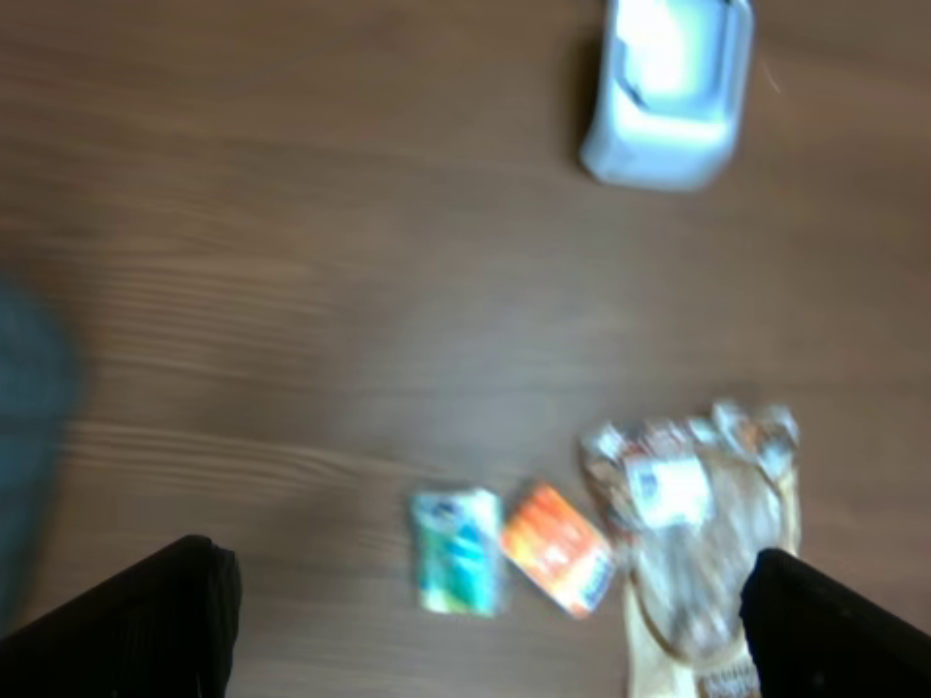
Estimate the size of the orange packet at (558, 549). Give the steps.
Actual size: about 7.7 cm
Opposite edges: (518, 512), (605, 592)
Size in the image = sqrt((605 - 518)^2 + (592 - 512)^2) = 118 px
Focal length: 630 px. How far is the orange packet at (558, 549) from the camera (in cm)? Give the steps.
Distance from the camera = focal length * actual size / size in the image = 630 * 7.7 / 118 = 41.1 cm
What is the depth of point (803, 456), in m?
0.472
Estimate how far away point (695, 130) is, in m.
0.421
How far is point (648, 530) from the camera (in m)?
0.421
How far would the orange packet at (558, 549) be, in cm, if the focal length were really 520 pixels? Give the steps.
Distance from the camera = focal length * actual size / size in the image = 520 * 7.7 / 118 = 33.9 cm
